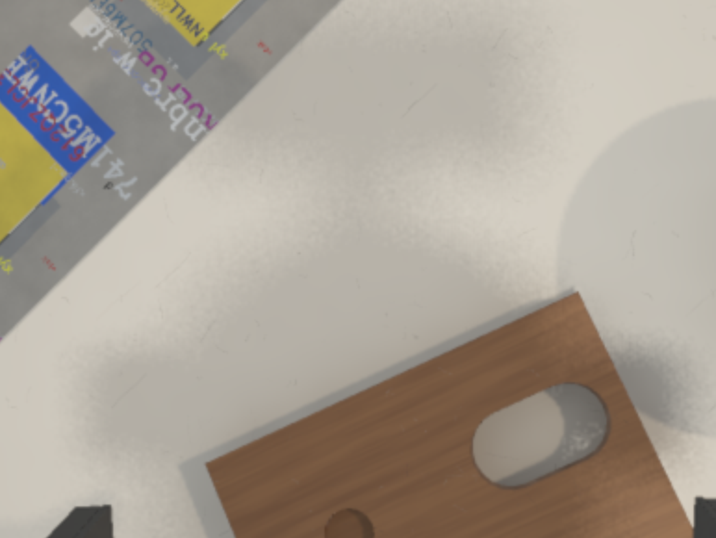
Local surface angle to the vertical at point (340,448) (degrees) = 90
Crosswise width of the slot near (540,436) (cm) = 3
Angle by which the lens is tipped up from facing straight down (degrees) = 13
